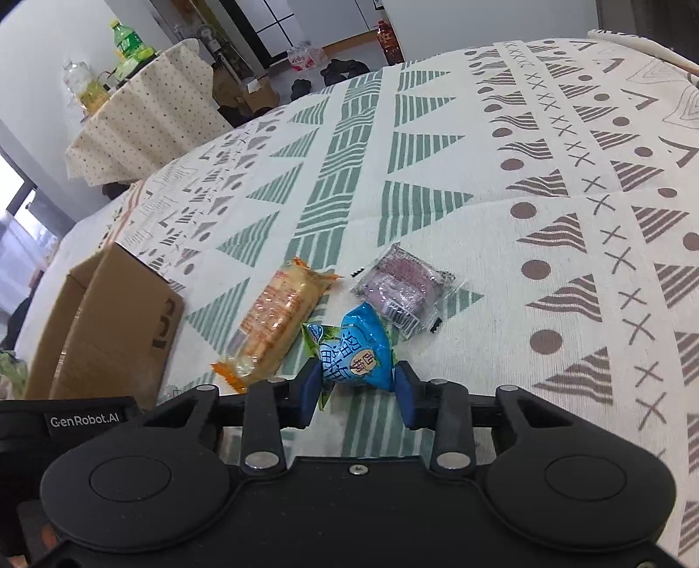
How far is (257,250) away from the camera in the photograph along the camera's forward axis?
288 millimetres

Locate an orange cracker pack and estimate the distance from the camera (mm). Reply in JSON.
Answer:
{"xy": [279, 318], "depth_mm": 201}

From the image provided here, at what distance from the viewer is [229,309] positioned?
0.849 feet

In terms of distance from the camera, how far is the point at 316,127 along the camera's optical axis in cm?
39.4

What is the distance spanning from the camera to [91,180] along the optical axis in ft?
2.29

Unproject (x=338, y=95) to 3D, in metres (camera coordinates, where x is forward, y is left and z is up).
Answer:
(0.425, 0.030, 0.285)

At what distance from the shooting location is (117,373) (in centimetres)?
20.0

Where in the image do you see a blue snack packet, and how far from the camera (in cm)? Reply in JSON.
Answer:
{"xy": [356, 354], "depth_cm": 13.4}

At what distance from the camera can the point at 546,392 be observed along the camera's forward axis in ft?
0.44

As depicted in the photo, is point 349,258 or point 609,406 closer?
point 609,406

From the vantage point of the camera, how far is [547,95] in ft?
0.81

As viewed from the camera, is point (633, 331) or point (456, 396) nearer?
point (456, 396)

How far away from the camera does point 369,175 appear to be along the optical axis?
0.927ft

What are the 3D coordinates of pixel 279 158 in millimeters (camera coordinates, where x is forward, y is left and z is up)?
(387, 101, 165)

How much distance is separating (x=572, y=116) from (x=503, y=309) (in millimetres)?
210

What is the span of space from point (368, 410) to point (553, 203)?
0.18 metres

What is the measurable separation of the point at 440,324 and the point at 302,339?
89mm

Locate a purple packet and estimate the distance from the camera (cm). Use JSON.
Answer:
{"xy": [402, 284], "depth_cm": 18.3}

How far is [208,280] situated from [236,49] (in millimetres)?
3353
